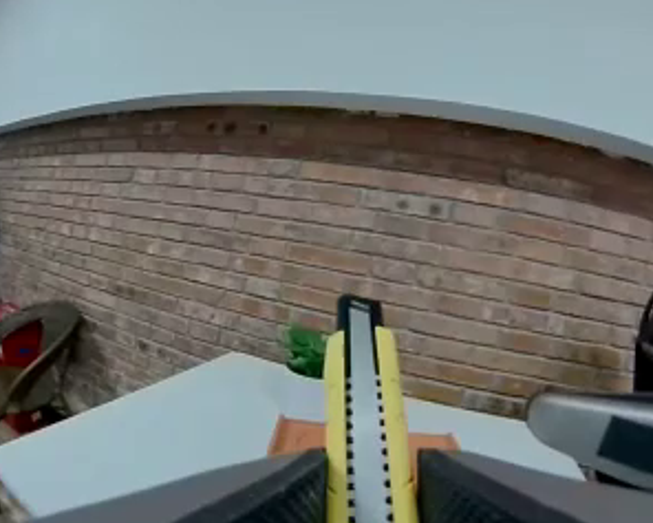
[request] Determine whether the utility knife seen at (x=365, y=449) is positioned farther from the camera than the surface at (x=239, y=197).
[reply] No
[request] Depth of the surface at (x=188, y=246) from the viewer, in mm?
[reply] 1068 mm
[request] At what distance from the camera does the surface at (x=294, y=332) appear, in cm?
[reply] 60.6 cm
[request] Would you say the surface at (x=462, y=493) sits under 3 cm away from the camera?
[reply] No
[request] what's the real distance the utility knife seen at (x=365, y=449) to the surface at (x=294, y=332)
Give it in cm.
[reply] 51.9 cm
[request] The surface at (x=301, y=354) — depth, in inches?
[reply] 21.3 in
